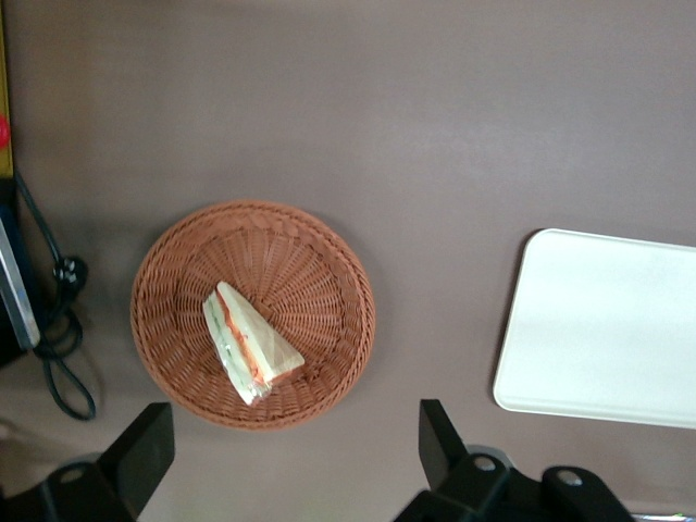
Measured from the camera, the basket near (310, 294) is 53.9 cm away.
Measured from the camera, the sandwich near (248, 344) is 47.1 cm away.
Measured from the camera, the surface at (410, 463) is 62.7 cm away.
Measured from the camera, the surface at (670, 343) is 59.8 cm away.
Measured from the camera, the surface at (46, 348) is 54.2 cm away.
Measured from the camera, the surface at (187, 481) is 61.6 cm away.
